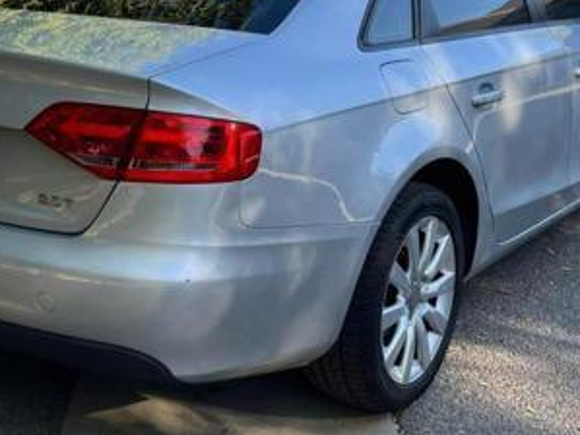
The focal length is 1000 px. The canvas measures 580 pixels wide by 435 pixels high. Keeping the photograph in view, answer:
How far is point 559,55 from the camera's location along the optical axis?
4.13 m

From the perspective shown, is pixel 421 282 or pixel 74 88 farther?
pixel 421 282

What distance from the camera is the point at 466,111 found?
3.39 metres

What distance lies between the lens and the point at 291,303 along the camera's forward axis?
2749 mm

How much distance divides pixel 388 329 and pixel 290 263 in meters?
0.63

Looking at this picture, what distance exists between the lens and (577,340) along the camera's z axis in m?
3.92

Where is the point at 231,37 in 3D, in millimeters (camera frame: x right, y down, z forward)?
(-164, -505, 2793)

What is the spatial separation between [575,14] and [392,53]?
1.73 m

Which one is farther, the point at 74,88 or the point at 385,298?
the point at 385,298

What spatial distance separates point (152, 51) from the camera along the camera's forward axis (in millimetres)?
2667

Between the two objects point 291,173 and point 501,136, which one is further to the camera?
point 501,136

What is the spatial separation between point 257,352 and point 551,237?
2.77 metres

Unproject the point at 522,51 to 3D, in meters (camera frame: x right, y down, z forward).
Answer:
(0.89, -0.64, 3.85)

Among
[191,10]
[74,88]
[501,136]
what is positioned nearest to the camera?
[74,88]

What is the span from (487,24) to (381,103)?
101 centimetres

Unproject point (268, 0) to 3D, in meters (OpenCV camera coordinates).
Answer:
(-0.06, -0.66, 3.00)

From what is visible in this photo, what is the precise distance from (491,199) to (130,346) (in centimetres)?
160

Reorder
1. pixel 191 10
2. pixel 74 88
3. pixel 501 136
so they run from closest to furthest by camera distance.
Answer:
1. pixel 74 88
2. pixel 191 10
3. pixel 501 136

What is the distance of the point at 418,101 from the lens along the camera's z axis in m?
3.13

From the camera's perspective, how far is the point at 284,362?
2827 mm

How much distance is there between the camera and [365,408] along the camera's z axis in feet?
10.6

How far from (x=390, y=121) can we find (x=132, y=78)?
33.8 inches

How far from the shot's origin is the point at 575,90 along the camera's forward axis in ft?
14.0
